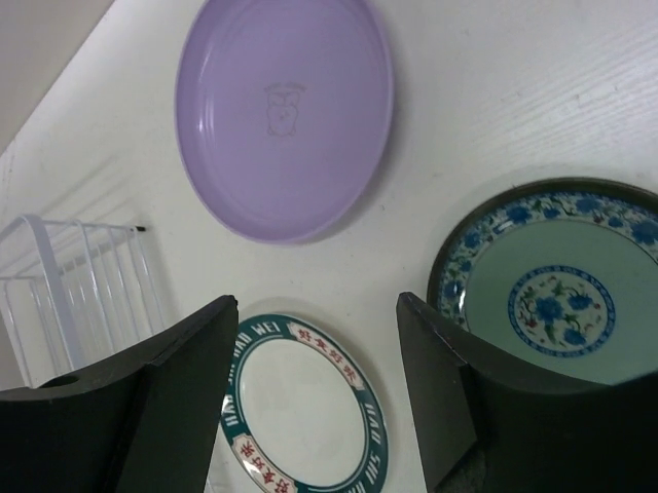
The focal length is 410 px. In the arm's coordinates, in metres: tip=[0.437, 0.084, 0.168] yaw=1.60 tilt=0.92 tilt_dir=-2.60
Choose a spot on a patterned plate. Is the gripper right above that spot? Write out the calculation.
Patterned plate: at (547, 272)
Where the gripper would land: (430, 261)
Offset right in the image ≈ 0.064 m
Offset up in the image ≈ -0.005 m
Image right, in the arm's axes = (cos(yaw), sin(yaw)) = (cos(1.60), sin(1.60)) = (-0.029, 1.000)
Image up, in the arm's axes = (-sin(yaw), cos(yaw)) = (-1.000, -0.029)
Move = offset right × image right + offset up × image up = 0.064 × (-0.029, 1.000) + (-0.005) × (-1.000, -0.029) = (0.003, 0.064) m
Goal = tip + move = (0.437, 0.084) + (0.003, 0.064) = (0.440, 0.148) m
Length of the move = √(0.003² + 0.064²) = 0.064 m
Lined up (within 0.02 m)? 0.064 ≥ 0.02, so no
